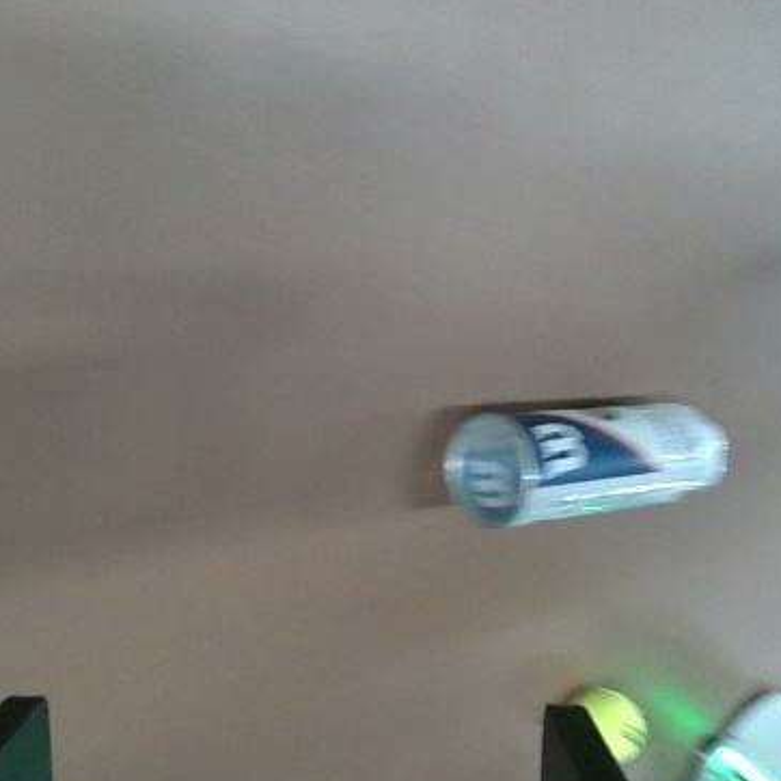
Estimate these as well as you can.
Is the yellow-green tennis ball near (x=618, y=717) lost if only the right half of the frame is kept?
no
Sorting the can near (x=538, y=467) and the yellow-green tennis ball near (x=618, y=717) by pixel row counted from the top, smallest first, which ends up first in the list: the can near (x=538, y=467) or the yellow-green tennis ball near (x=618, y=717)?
the can
